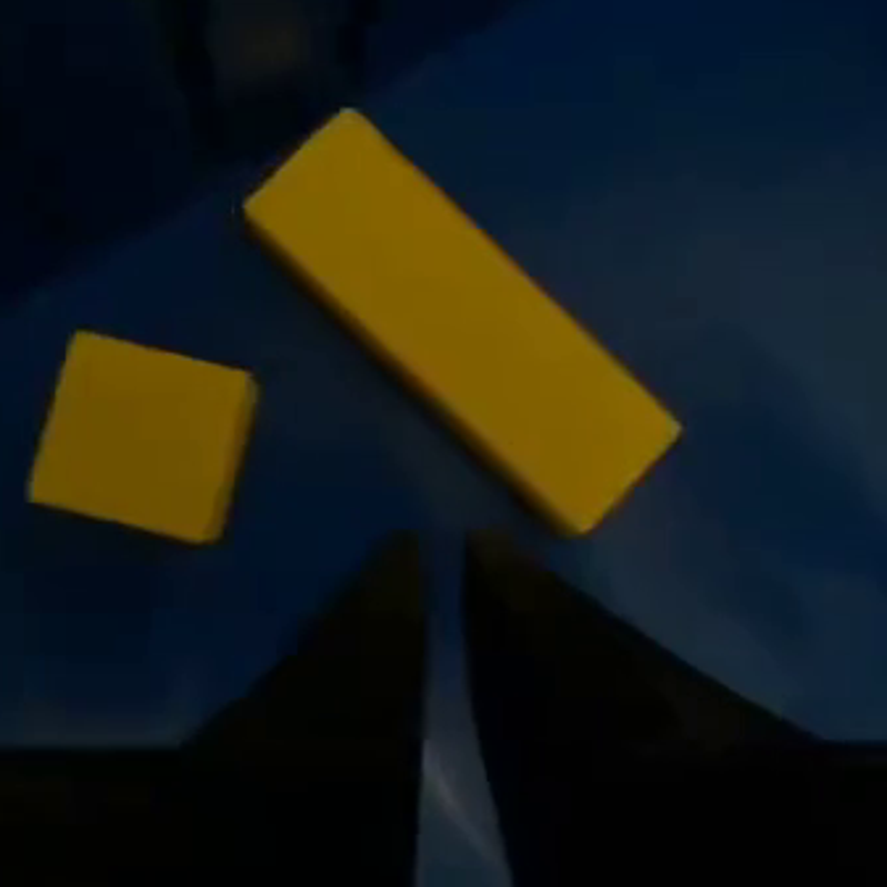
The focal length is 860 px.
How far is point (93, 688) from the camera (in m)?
0.147
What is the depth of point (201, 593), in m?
0.152
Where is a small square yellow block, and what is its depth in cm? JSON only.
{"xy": [146, 425], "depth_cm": 12.9}
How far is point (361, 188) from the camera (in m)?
0.149
